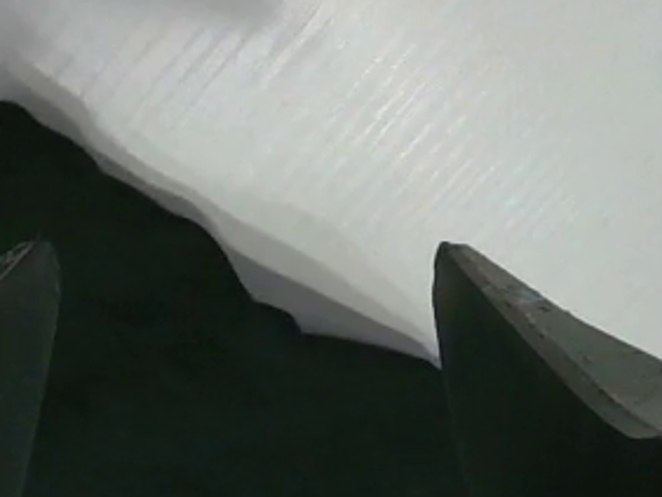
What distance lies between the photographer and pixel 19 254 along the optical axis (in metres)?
0.13

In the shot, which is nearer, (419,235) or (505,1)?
(505,1)

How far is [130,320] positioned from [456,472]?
0.12 meters

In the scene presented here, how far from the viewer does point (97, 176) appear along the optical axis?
0.585 ft

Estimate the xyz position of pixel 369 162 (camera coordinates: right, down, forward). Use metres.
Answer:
(0.008, -0.018, 0.201)

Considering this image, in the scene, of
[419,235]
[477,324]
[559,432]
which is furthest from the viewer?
[419,235]

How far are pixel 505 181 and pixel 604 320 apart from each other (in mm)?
66

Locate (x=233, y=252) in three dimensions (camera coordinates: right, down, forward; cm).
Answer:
(-2.2, 0.1, 20.5)

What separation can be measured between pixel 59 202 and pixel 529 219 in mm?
112

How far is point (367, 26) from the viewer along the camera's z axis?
17.9 cm

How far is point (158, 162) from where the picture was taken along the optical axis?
0.18 metres

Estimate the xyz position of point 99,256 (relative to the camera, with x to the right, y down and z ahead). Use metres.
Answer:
(-0.048, 0.002, 0.189)

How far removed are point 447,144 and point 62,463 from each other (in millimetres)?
118

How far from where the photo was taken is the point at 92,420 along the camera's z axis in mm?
218

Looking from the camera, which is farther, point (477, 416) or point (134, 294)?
point (134, 294)

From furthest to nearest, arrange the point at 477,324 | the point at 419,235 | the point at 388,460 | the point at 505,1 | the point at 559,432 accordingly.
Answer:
the point at 388,460 > the point at 419,235 > the point at 505,1 > the point at 477,324 > the point at 559,432

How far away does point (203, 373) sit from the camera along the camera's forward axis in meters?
0.22

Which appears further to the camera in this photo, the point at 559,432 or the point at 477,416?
the point at 477,416

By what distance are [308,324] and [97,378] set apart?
51 millimetres

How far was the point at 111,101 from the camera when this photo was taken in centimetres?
17.1

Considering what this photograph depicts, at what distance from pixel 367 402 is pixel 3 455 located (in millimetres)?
139

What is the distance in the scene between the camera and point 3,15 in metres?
0.15

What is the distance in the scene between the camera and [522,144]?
0.21 metres
